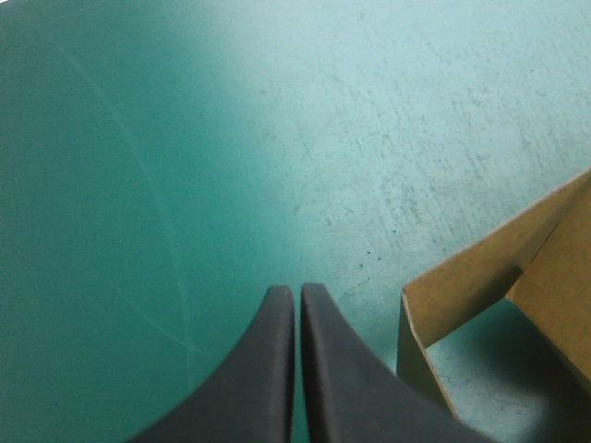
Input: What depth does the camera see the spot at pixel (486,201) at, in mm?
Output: About 405 millimeters
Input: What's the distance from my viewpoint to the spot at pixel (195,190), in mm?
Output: About 430 millimeters
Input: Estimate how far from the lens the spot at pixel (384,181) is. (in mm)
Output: About 417 millimeters
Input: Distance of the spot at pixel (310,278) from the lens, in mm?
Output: About 397 millimeters
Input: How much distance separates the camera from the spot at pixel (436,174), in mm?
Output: About 416 millimeters
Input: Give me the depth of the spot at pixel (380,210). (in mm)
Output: About 409 millimeters
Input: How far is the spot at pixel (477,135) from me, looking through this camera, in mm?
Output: About 425 millimeters
